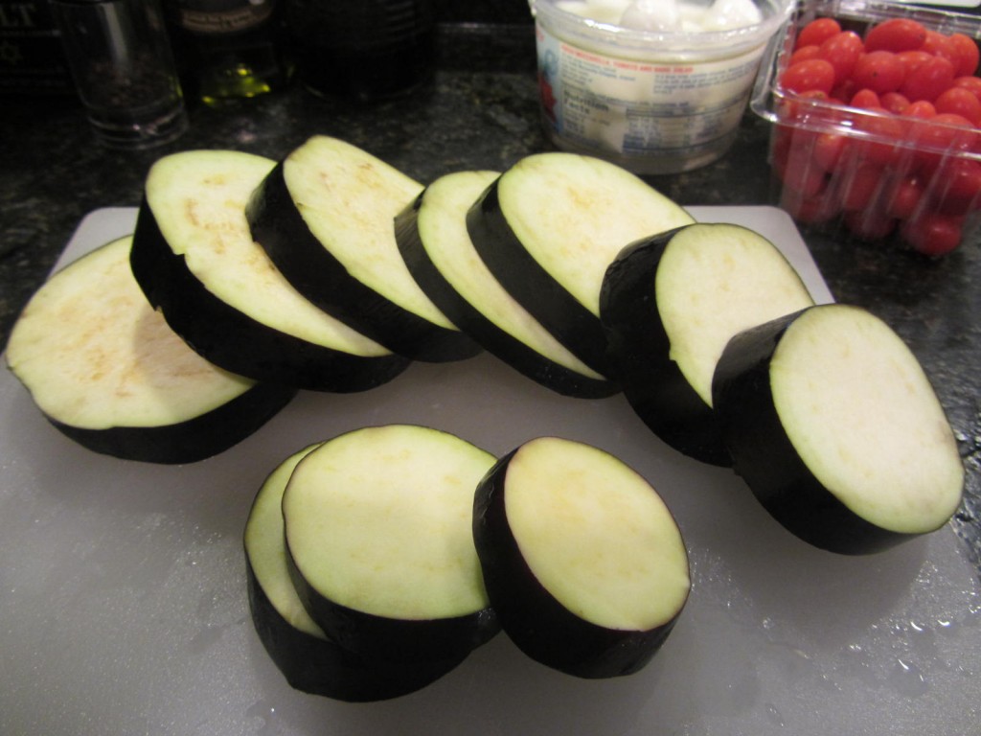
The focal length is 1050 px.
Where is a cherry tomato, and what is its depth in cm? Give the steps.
Location: (933, 234)
Edges: (901, 232), (962, 234)
Size in the image = √((962 − 901)² + (234 − 232)²) = 61 px
Physical size ≈ 2.4 cm
Distance = focal length × physical size ÷ size in the image = 1050 × 2.4 ÷ 61 = 41.3 cm
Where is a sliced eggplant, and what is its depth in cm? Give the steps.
Location: (239, 282)
Edges: (148, 175), (337, 390)
Size in the image = √((337 − 148)² + (390 − 175)²) = 286 px
Physical size ≈ 9.2 cm
Distance = focal length × physical size ÷ size in the image = 1050 × 9.2 ÷ 286 = 33.8 cm
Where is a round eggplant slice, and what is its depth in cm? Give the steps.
Location: (127, 369)
Edges: (26, 307), (239, 440)
Size in the image = √((239 − 26)² + (440 − 307)²) = 251 px
Physical size ≈ 8.2 cm
Distance = focal length × physical size ÷ size in the image = 1050 × 8.2 ÷ 251 = 34.3 cm
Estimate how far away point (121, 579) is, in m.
0.320
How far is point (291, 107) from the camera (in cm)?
53.2
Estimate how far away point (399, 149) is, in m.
0.504
